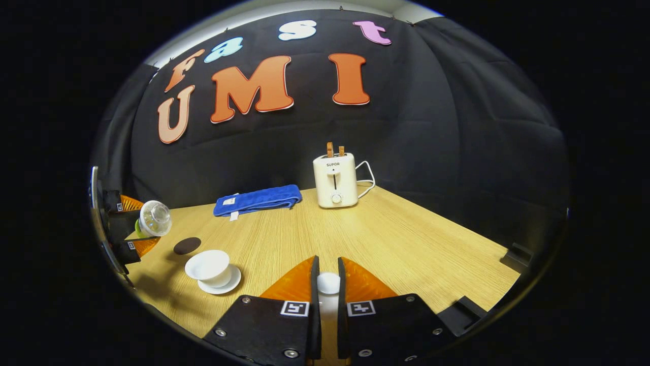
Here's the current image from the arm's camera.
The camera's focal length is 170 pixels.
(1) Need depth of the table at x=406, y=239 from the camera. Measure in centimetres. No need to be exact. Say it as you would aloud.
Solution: Twenty-seven centimetres
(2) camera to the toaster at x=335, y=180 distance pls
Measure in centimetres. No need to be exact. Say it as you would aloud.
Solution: Forty-seven centimetres
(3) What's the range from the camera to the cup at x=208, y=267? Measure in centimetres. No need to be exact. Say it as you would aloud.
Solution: Sixteen centimetres
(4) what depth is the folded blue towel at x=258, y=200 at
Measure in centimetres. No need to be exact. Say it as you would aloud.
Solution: Fifty-seven centimetres
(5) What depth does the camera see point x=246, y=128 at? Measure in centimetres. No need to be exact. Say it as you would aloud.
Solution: Fifty-eight centimetres
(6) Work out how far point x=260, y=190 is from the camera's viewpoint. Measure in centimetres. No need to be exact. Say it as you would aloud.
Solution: Sixty-seven centimetres
